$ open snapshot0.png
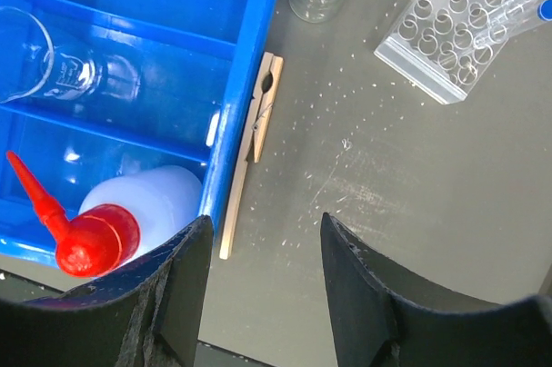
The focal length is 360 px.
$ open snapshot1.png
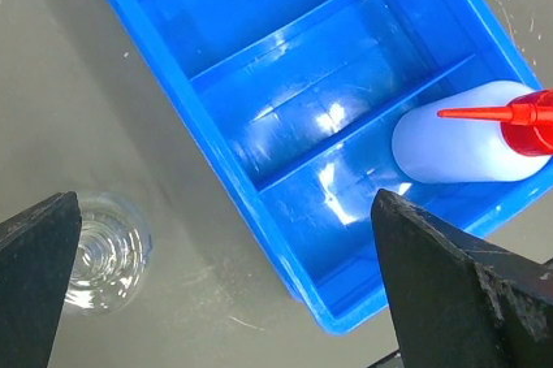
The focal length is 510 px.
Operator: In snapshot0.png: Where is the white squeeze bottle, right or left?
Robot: left
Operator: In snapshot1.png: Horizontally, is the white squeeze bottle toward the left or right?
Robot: right
